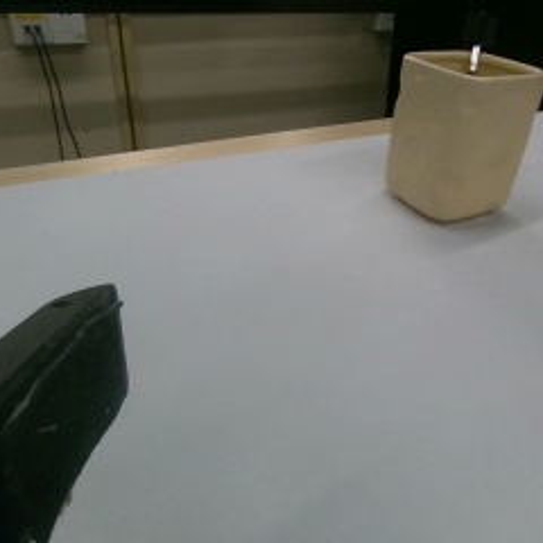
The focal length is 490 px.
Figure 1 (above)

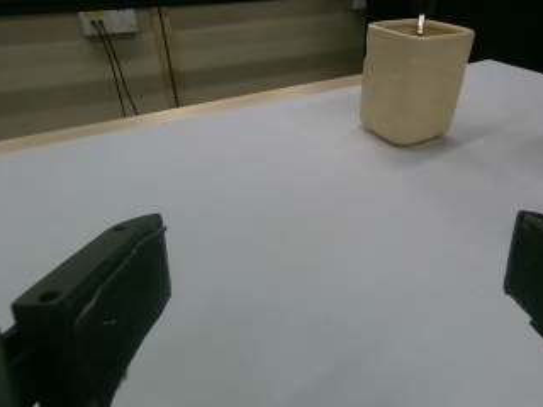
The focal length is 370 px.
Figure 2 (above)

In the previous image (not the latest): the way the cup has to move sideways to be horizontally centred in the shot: left.
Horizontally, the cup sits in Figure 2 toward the right.
